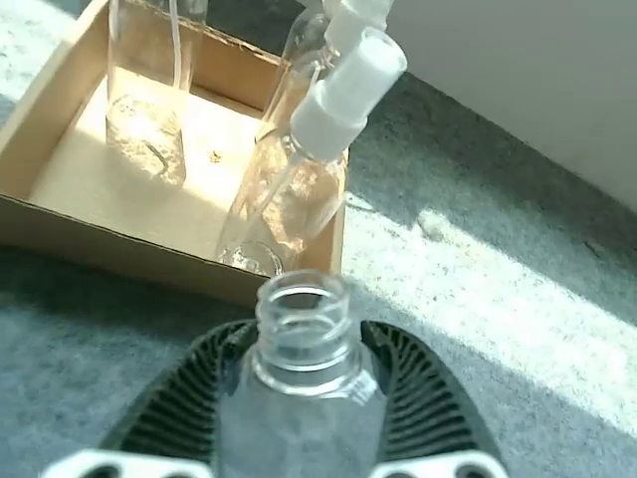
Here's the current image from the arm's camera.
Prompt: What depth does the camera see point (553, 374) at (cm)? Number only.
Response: 29.7

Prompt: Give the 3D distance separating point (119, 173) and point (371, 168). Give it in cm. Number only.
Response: 16.9

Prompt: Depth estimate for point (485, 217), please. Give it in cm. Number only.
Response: 35.7

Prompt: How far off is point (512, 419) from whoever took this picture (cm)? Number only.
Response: 26.4

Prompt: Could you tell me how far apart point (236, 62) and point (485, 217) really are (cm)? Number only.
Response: 21.8

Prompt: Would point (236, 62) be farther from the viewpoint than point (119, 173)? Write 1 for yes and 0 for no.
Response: 1

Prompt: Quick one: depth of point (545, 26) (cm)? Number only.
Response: 36.5

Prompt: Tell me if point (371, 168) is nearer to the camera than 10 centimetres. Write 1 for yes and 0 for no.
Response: 0

